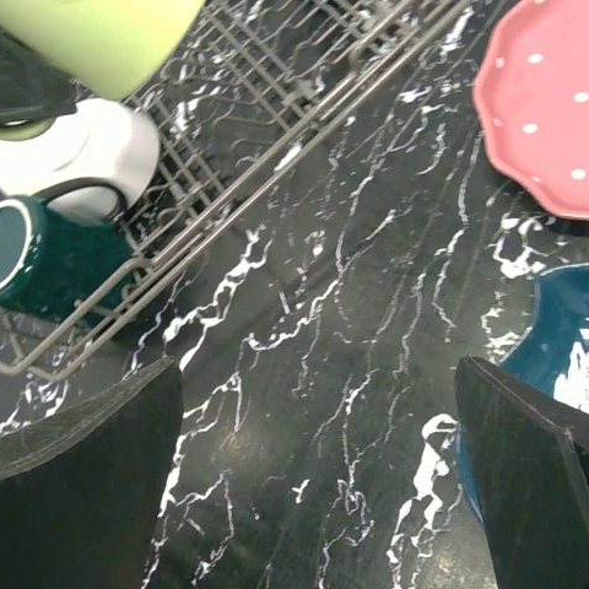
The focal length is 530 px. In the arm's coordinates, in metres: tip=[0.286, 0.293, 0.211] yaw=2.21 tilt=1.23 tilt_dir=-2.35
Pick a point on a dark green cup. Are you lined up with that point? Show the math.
Dark green cup: at (42, 258)
Where the gripper would land if lowered straight down: (439, 424)
Gap right in the picture ≈ -0.242 m
Gap up in the picture ≈ 0.114 m
Picture right, in the arm's axes = (cos(yaw), sin(yaw)) = (cos(2.21), sin(2.21)) = (-0.597, 0.803)
Picture up, in the arm's axes = (-sin(yaw), cos(yaw)) = (-0.803, -0.597)
Move = gap right * picture right + gap up * picture up = -0.242 * (-0.597, 0.803) + 0.114 * (-0.803, -0.597) = (0.053, -0.262) m
Goal = tip + move = (0.286, 0.293) + (0.053, -0.262) = (0.339, 0.031) m
Length of the move = sqrt(0.053^2 + (-0.262)^2) = 0.267 m
Lined up (within 0.02 m)? 0.267 >= 0.02, so no
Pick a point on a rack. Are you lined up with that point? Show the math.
Rack: at (277, 66)
Where the gripper would land if lowered straight down: (439, 424)
Gap right in the picture ≈ -0.108 m
Gap up in the picture ≈ 0.296 m
Picture right, in the arm's axes = (cos(yaw), sin(yaw)) = (cos(2.21), sin(2.21)) = (-0.597, 0.803)
Picture up, in the arm's axes = (-sin(yaw), cos(yaw)) = (-0.803, -0.597)
Move = gap right * picture right + gap up * picture up = -0.108 * (-0.597, 0.803) + 0.296 * (-0.803, -0.597) = (-0.173, -0.263) m
Goal = tip + move = (0.286, 0.293) + (-0.173, -0.263) = (0.113, 0.030) m
Length of the move = sqrt((-0.173)^2 + (-0.263)^2) = 0.315 m
Lined up (within 0.02 m)? 0.315 >= 0.02, so no
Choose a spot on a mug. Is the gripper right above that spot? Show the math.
Mug: at (100, 141)
Where the gripper would land if lowered straight down: (439, 424)
Gap right in the picture ≈ -0.236 m
Gap up in the picture ≈ 0.224 m
Picture right, in the arm's axes = (cos(yaw), sin(yaw)) = (cos(2.21), sin(2.21)) = (-0.597, 0.803)
Picture up, in the arm's axes = (-sin(yaw), cos(yaw)) = (-0.803, -0.597)
Move = gap right * picture right + gap up * picture up = -0.236 * (-0.597, 0.803) + 0.224 * (-0.803, -0.597) = (-0.039, -0.323) m
Goal = tip + move = (0.286, 0.293) + (-0.039, -0.323) = (0.247, -0.030) m
Length of the move = sqrt((-0.039)^2 + (-0.323)^2) = 0.325 m
Lined up (within 0.02 m)? 0.325 >= 0.02, so no
